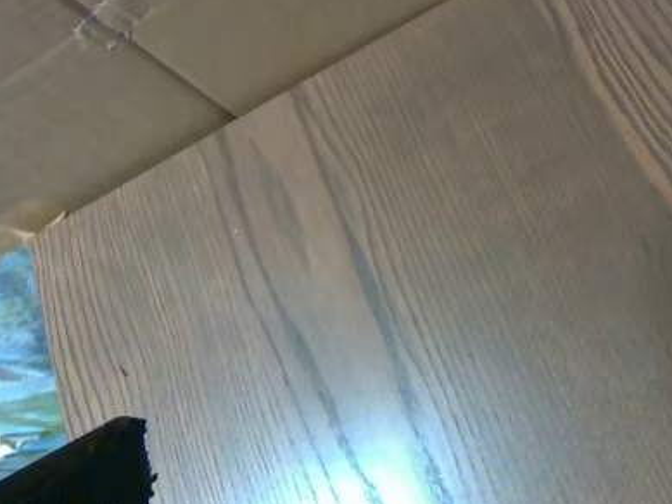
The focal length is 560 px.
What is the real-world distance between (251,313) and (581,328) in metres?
0.220

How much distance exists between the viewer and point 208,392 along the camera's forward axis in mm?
402

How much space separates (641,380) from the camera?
302mm

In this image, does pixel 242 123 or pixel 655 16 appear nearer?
pixel 655 16

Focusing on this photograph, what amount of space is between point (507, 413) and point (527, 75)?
222 mm

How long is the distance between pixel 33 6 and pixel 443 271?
0.889 feet

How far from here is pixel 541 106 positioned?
1.172 feet

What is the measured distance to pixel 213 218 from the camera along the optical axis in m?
0.432

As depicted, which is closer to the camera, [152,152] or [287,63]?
[287,63]

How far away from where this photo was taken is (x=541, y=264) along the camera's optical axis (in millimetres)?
336

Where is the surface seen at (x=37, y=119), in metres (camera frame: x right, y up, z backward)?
(-0.190, 0.085, -0.383)

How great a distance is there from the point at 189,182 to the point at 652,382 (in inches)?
13.81

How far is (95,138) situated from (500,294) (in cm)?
29.9

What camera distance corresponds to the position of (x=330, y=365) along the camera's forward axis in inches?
14.69

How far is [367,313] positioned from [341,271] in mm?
34

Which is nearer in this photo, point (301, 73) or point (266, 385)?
point (266, 385)

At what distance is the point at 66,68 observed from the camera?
35.2 centimetres

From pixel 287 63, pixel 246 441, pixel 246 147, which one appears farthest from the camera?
pixel 246 147

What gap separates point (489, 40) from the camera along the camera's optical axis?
15.00 inches

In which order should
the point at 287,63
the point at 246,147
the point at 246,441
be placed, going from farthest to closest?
the point at 246,147
the point at 287,63
the point at 246,441

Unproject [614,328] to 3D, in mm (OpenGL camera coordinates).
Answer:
(164, -45, -313)

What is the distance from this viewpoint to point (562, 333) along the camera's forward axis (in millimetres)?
323

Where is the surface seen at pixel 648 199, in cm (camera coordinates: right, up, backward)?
(19.0, 3.2, -32.0)
